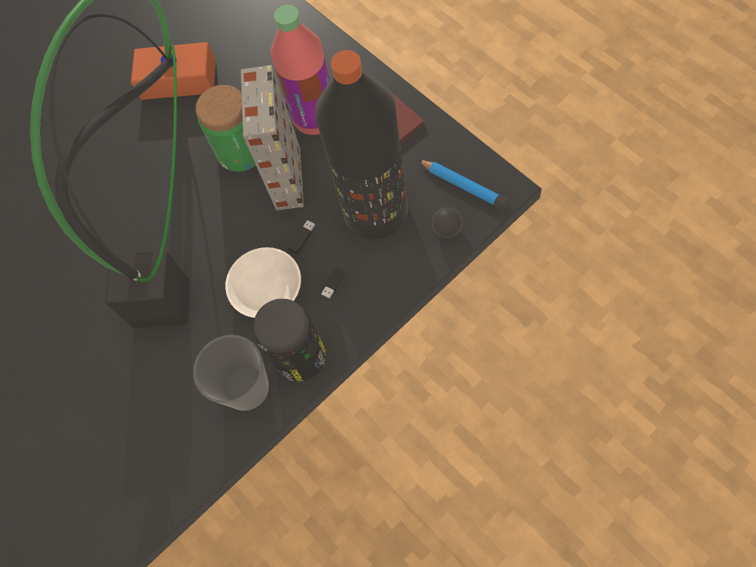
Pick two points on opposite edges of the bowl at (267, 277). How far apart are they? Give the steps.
True size ≈ 9.8 cm
Opposite edges: (227, 294), (297, 265)
Size in pixels = √((297 − 227)² + (294 − 265)²) = 76 px
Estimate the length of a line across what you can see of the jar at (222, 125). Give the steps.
True size ≈ 12.1 cm
Opposite edges: (215, 86), (232, 170)
Size in pixels = √((232 − 215)² + (170 − 86)²) = 86 px
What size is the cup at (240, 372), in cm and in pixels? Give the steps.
True size ≈ 8.8 cm
Opposite edges: (196, 358), (268, 382)
Size in pixels = √((268 − 196)² + (382 − 358)²) = 76 px
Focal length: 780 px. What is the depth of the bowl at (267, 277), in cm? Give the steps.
Depth = focal length × true size ÷ size in pixels = 780 × 9.8 ÷ 76 = 100.6 cm
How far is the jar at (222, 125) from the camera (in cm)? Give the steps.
Depth = focal length × true size ÷ size in pixels = 780 × 12.1 ÷ 86 = 109.7 cm
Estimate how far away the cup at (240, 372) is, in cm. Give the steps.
Depth = focal length × true size ÷ size in pixels = 780 × 8.8 ÷ 76 = 90.3 cm
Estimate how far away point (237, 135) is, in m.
1.03
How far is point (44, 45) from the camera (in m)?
1.24
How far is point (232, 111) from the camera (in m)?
1.01
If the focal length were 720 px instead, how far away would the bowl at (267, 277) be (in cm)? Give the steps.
Depth = focal length × true size ÷ size in pixels = 720 × 9.8 ÷ 76 = 92.8 cm
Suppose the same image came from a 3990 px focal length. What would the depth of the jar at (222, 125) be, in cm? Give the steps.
Depth = focal length × true size ÷ size in pixels = 3990 × 12.1 ÷ 86 = 561.4 cm
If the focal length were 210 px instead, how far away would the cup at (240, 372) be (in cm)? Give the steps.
Depth = focal length × true size ÷ size in pixels = 210 × 8.8 ÷ 76 = 24.3 cm
